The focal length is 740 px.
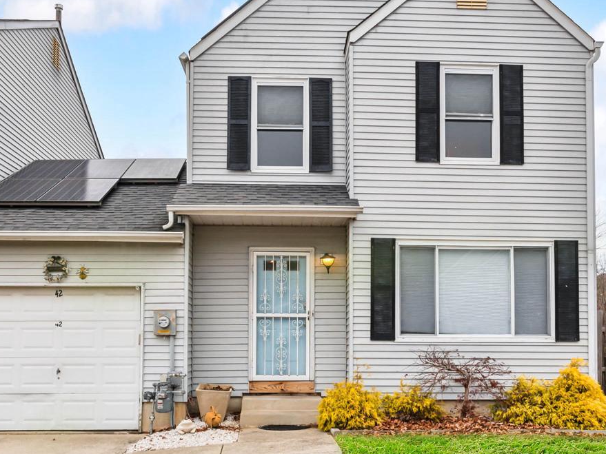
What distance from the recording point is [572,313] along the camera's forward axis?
38.2 feet

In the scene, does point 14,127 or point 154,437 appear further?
point 14,127

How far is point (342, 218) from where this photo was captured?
11.7 m

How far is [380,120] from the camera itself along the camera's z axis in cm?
1202

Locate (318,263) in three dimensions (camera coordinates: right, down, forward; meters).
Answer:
(0.25, 0.62, 12.31)

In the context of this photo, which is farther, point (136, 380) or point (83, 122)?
point (83, 122)

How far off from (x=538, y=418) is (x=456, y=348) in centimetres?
161

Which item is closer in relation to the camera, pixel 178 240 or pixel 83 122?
pixel 178 240

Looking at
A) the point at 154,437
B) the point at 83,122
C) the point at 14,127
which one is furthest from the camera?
the point at 83,122

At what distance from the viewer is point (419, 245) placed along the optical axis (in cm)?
1182

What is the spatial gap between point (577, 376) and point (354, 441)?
3.97m

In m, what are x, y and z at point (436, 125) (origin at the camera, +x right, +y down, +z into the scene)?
(2.14, -1.62, 11.99)

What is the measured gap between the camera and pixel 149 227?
11.6m

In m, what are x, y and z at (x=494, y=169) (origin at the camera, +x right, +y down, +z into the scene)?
(3.08, -0.91, 11.95)

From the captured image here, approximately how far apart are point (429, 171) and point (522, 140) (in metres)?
1.59

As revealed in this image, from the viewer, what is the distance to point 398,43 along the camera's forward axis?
12.1m

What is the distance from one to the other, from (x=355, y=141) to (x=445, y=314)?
3.12 metres

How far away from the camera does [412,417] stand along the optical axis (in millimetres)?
11006

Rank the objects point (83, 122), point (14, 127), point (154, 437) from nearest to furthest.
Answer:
point (154, 437) < point (14, 127) < point (83, 122)

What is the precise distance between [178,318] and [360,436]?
3482mm

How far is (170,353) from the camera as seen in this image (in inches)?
458

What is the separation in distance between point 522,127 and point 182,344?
21.3ft

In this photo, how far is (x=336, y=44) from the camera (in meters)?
12.9
